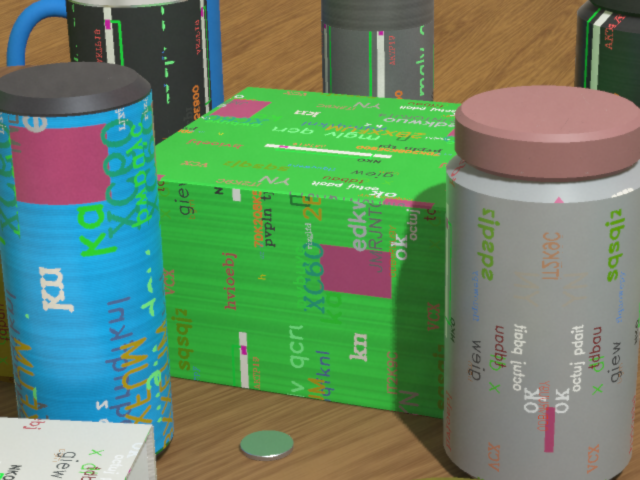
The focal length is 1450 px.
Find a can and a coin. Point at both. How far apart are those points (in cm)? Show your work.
Can: at (84, 246), depth ≈ 45.7 cm
Coin: at (266, 445), depth ≈ 50.7 cm
Gap in the image plane ≈ 8.9 cm
Depth gap = 50.7 − 45.7 = 5.0 cm
Distance = √(gap in the image plane² + depth gap²) = √(8.9² + 5.0²) = 10.2 cm
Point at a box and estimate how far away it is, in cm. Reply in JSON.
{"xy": [310, 247], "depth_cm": 52.0}
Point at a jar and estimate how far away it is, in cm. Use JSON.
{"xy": [542, 284], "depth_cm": 44.0}
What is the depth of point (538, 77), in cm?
338.8
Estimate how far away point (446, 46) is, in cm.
369.2
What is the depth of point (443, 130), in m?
0.581
